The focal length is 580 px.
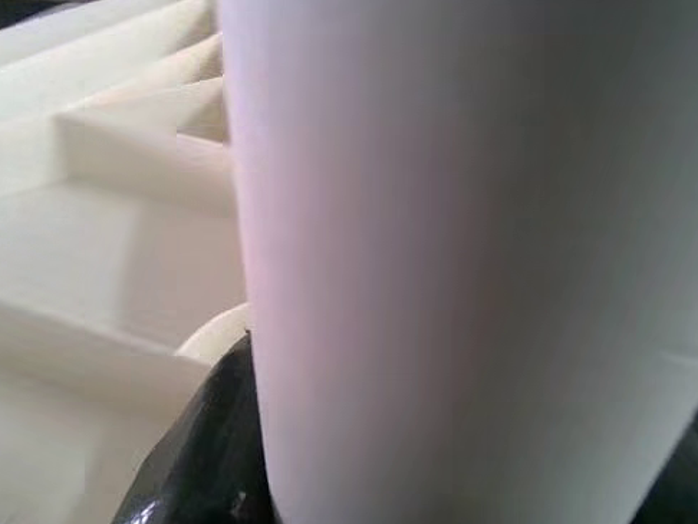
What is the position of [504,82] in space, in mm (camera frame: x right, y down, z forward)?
(11, -12, 40)

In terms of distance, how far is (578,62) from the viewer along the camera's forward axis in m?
0.039

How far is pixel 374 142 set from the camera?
0.145ft

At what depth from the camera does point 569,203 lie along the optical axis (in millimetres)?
43

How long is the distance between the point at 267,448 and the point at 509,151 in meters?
0.038

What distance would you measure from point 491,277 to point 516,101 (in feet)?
0.046

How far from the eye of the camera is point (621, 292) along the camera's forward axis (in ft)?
0.155

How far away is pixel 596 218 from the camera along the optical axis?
0.044 m

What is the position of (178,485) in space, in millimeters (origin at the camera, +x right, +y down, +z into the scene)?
(-17, 23, 57)

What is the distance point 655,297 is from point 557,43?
0.077 ft

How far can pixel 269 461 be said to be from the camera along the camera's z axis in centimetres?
5.9

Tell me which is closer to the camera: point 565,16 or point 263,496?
point 565,16

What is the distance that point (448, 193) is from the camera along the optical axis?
0.044 metres

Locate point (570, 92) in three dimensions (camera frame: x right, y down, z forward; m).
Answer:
(0.015, -0.012, 0.040)

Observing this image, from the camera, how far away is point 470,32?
1.53 inches

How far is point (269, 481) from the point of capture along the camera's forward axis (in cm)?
6.0
